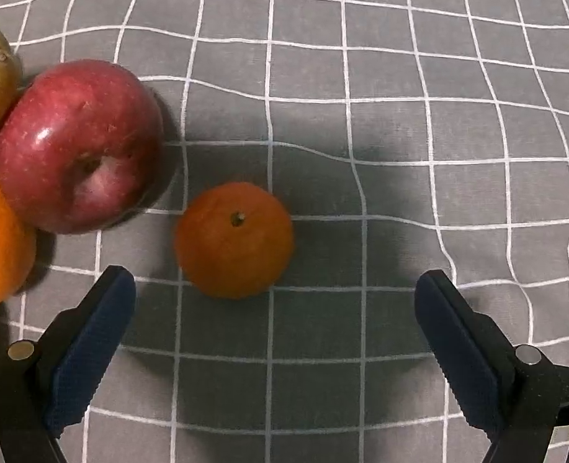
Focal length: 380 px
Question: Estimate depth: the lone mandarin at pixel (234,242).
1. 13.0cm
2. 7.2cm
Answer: 1

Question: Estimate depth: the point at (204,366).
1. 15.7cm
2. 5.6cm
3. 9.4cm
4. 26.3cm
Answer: 1

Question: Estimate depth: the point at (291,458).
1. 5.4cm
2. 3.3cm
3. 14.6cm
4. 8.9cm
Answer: 3

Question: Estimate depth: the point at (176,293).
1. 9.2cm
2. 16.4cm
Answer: 2

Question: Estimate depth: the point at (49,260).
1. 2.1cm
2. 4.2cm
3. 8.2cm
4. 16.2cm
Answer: 4

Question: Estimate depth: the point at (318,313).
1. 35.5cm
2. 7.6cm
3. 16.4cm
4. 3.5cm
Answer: 3

